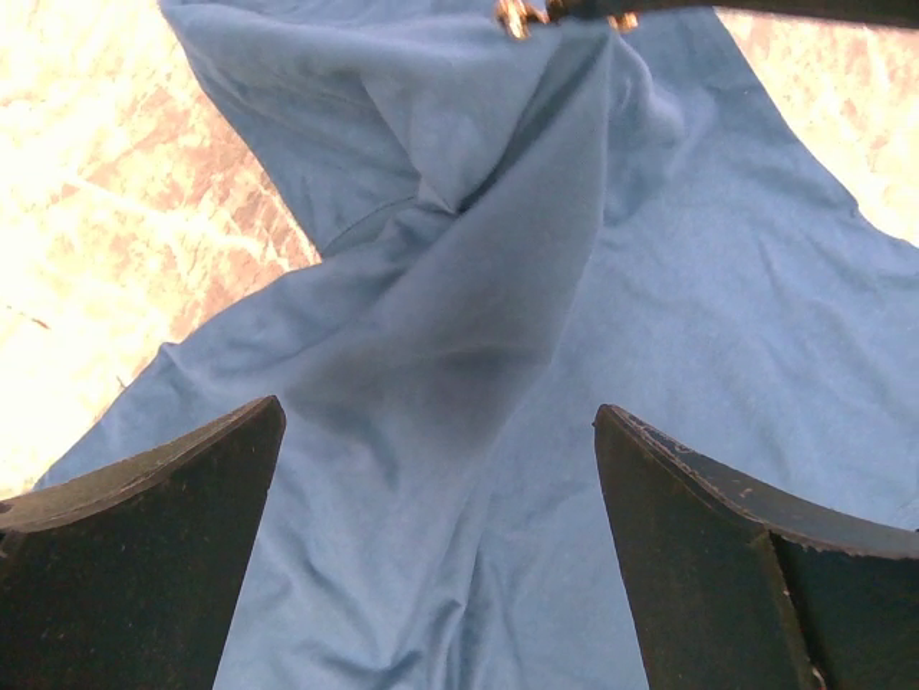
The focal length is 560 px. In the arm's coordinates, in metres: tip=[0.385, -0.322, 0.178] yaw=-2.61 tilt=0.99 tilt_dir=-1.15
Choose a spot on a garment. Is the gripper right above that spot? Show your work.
Garment: pixel (633, 200)
Where the gripper would land: (403, 409)
Gap right in the image ≈ 0.131 m
Gap up in the image ≈ 0.122 m
Image right, in the arm's axes = (cos(yaw), sin(yaw)) = (cos(-2.61), sin(-2.61)) = (-0.862, -0.507)
Image up, in the arm's axes = (-sin(yaw), cos(yaw)) = (0.507, -0.862)
Move = gap right × image right + gap up × image up = 0.131 × (-0.862, -0.507) + 0.122 × (0.507, -0.862) = (-0.051, -0.172) m
Goal = tip + move = (0.385, -0.322) + (-0.051, -0.172) = (0.334, -0.494) m
Length of the move = √((-0.051)² + (-0.172)²) = 0.179 m
Lined up (within 0.02 m)? 0.179 ≥ 0.02, so no
